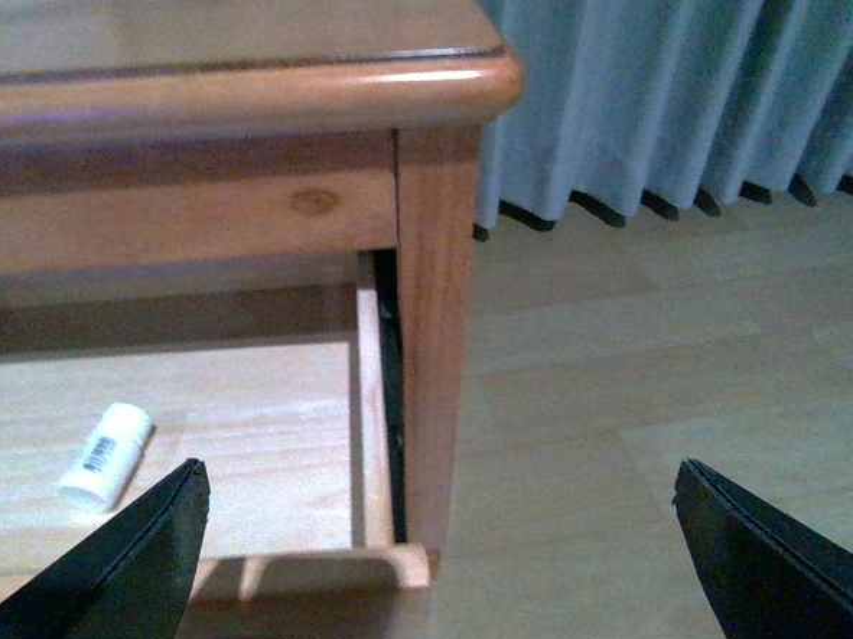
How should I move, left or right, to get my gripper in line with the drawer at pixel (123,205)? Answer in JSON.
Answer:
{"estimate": "left"}
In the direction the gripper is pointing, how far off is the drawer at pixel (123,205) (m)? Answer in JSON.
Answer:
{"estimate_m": 0.191}
